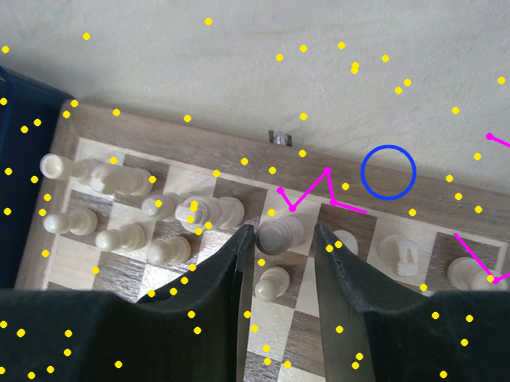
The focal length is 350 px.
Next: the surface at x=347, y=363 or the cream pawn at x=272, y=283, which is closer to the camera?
the surface at x=347, y=363
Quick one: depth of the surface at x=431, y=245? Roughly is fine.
0.17 m
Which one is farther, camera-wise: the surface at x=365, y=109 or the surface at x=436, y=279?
the surface at x=365, y=109
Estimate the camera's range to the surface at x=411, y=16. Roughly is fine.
0.20 m
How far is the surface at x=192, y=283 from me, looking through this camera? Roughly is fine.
0.08 m
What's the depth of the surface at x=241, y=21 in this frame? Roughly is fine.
0.23 m
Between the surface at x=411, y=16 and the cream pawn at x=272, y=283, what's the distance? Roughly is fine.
0.18 m
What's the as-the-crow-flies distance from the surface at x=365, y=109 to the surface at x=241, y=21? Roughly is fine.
0.10 m
